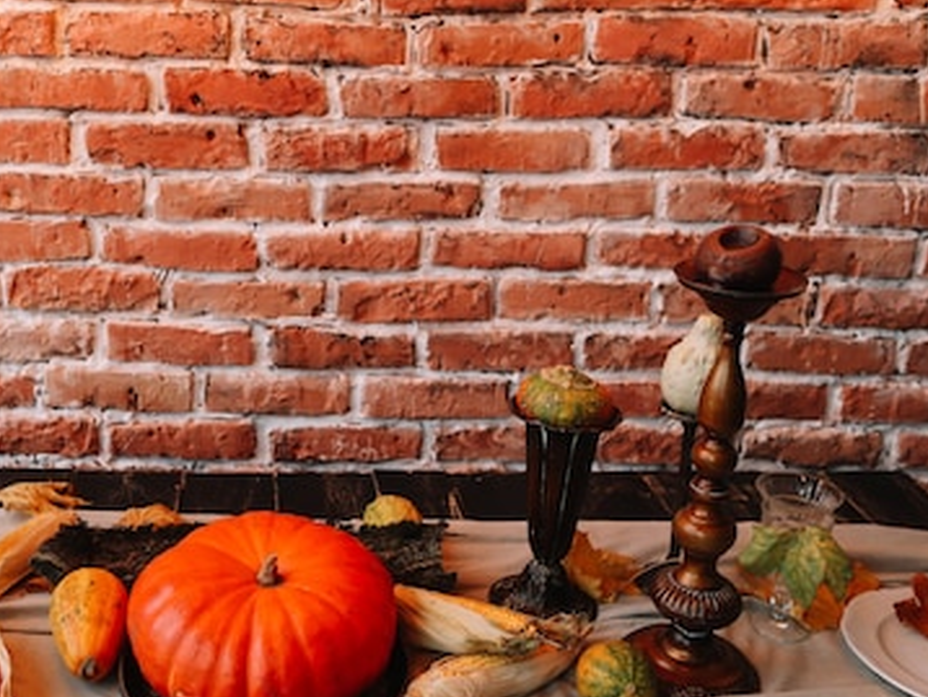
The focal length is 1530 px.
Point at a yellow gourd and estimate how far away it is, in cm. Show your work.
Position in the image: (89, 620)
Endpoints: (89, 566), (89, 680)
Size in the image = 680 − 566 = 114 px
True size ≈ 12.4 cm
Distance = focal length × true size ÷ size in the image = 1530 × 12.4 ÷ 114 = 166.4 cm
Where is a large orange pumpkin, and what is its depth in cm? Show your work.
Position in the image: (263, 620)
Endpoints: (130, 630), (395, 612)
Size in the image = √((395 − 130)² + (630 − 612)²) = 266 px
True size ≈ 27.2 cm
Distance = focal length × true size ÷ size in the image = 1530 × 27.2 ÷ 266 = 156.5 cm
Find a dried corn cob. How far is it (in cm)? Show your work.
Position in the image: (475, 625)
Endpoints: (400, 615), (581, 636)
Size in the image = √((581 − 400)² + (636 − 615)²) = 182 px
True size ≈ 19.7 cm
Distance = focal length × true size ÷ size in the image = 1530 × 19.7 ÷ 182 = 165.6 cm
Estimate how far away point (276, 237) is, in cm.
215.1
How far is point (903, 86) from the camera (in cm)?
206.1
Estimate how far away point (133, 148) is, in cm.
211.9
